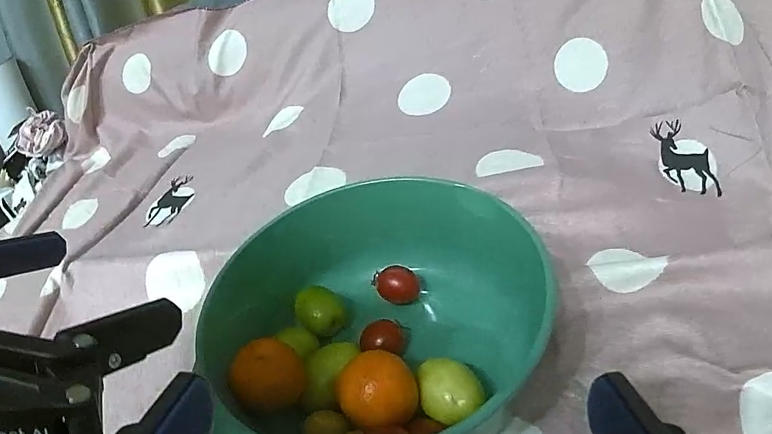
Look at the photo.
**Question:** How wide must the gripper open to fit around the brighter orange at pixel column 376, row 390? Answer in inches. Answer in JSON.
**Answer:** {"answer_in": 1.8}

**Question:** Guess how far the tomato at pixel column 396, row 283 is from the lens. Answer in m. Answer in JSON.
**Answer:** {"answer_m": 0.314}

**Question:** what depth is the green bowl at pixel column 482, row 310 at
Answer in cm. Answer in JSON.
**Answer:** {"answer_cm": 30.4}

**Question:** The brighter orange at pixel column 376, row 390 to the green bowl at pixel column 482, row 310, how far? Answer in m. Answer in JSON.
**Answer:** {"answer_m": 0.109}

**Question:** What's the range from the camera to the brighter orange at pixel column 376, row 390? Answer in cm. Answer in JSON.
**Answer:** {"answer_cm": 22.5}

